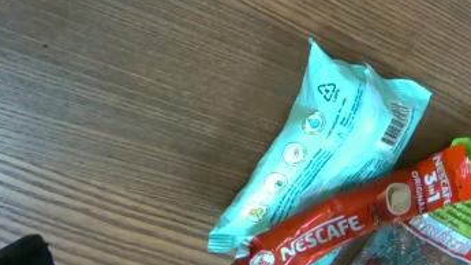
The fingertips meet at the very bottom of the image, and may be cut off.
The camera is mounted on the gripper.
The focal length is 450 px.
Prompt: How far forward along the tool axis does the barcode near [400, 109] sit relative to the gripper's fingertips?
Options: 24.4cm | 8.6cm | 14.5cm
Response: 14.5cm

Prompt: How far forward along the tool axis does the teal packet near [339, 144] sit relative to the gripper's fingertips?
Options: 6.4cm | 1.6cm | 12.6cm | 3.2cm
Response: 12.6cm

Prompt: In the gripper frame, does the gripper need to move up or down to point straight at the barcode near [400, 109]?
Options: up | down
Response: down

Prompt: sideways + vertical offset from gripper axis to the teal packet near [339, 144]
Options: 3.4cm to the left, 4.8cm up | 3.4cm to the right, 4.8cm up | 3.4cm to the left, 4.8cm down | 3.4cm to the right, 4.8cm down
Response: 3.4cm to the right, 4.8cm down

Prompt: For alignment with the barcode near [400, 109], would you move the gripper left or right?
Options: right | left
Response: right

